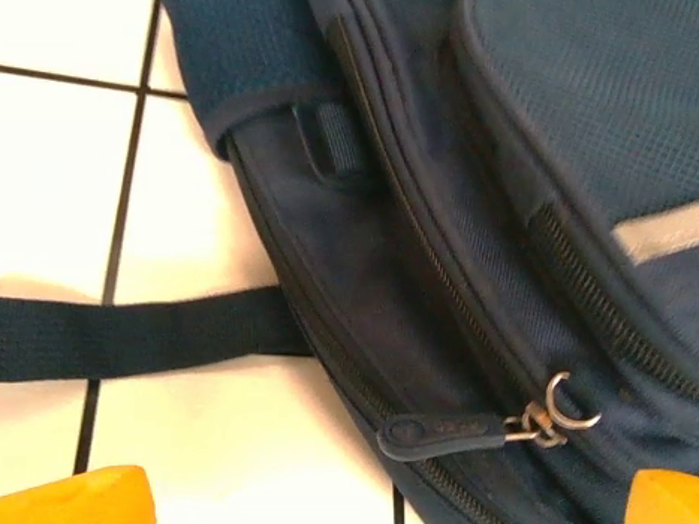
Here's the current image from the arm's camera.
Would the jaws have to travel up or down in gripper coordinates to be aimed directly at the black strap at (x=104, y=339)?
down

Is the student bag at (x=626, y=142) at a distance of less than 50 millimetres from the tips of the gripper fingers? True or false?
false

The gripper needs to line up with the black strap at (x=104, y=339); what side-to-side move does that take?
91 millimetres to the left

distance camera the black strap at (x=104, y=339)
about 187 millimetres

